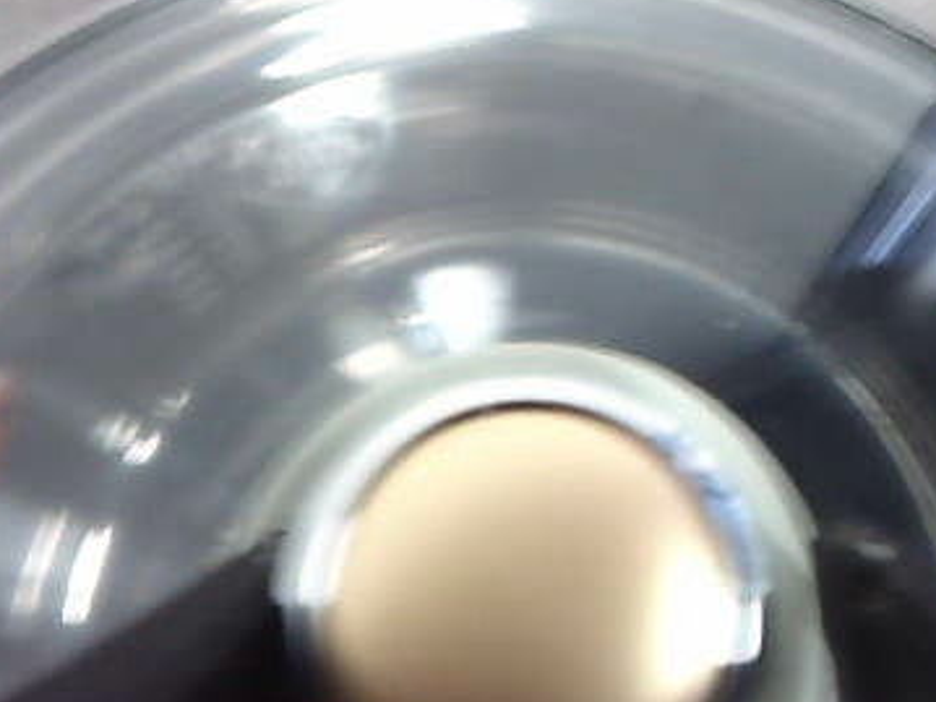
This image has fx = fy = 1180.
Is the lid knob near <533, 609> inside 1.2 inches of the manipulator's finger tips? Yep
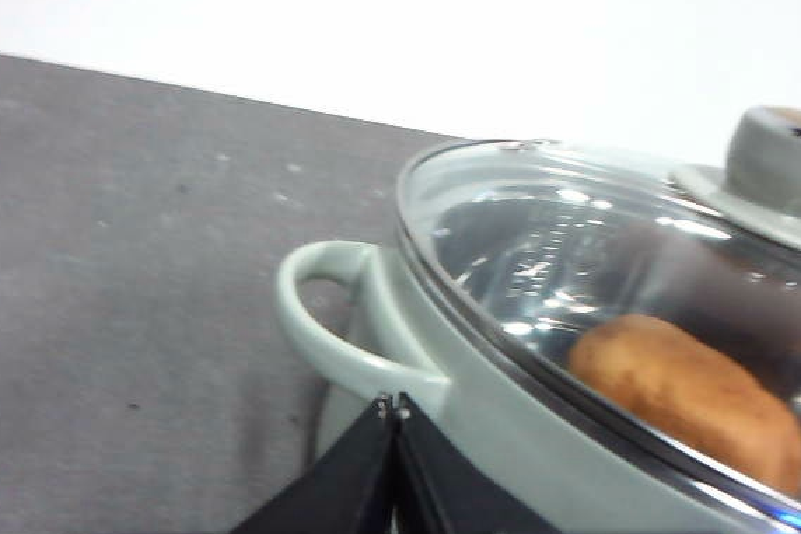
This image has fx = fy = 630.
Is the lid near <565, 258> inside 10 inches of the manipulator's finger tips? Yep
